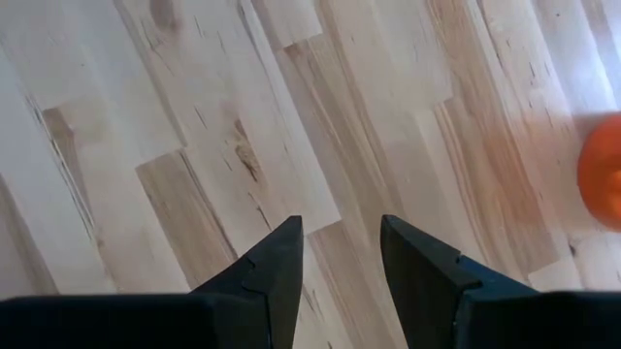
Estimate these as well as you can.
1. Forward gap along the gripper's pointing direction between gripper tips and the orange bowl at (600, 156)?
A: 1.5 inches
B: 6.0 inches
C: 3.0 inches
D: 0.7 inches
B
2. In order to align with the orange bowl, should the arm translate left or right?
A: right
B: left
A
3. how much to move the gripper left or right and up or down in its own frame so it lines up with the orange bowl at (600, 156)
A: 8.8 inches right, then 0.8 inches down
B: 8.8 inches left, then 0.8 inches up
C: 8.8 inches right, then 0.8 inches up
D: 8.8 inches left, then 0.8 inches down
A
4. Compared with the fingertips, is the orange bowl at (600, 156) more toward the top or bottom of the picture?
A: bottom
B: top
B
